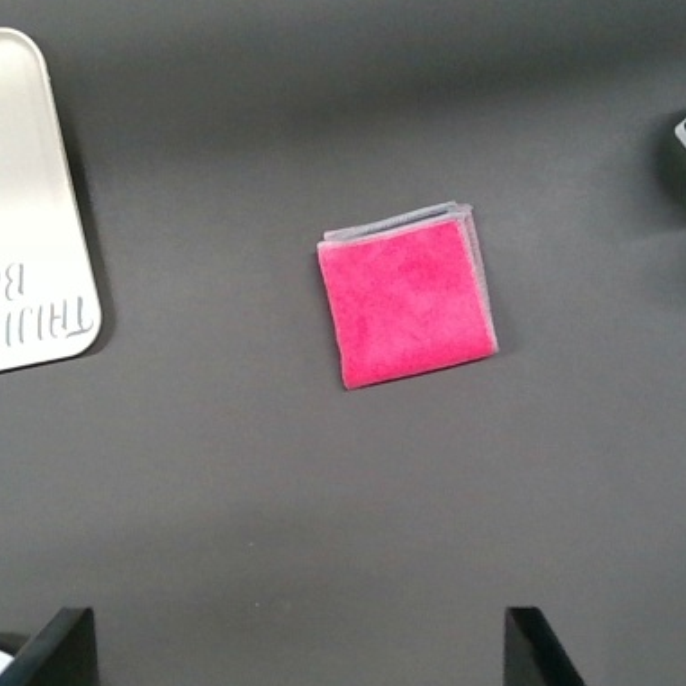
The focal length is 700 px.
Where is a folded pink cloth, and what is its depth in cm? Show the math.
Location: (406, 292)
Edge pixels: (390, 218), (424, 373)
Size in the image = √((424 − 390)² + (373 − 218)²) = 159 px
Actual size ≈ 12.2 cm
Depth = focal length × actual size ÷ size in the image = 700 × 12.2 ÷ 159 = 53.7 cm
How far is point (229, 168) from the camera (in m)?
0.553
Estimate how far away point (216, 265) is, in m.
0.563
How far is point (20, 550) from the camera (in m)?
0.609
